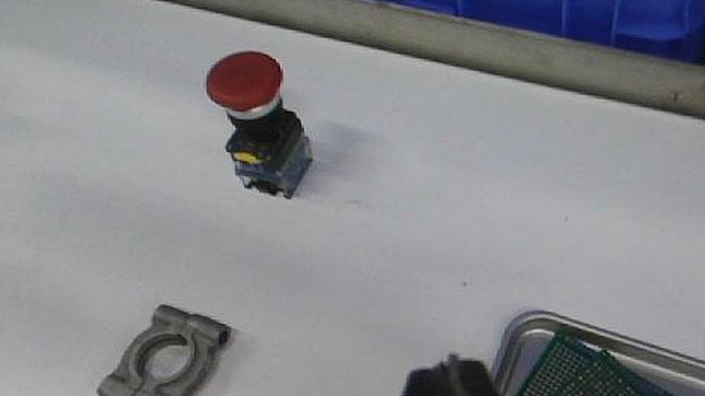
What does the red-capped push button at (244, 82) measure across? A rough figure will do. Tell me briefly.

4 centimetres, roughly.

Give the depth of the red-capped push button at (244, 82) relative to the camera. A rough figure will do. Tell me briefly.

Estimated at 37 centimetres.

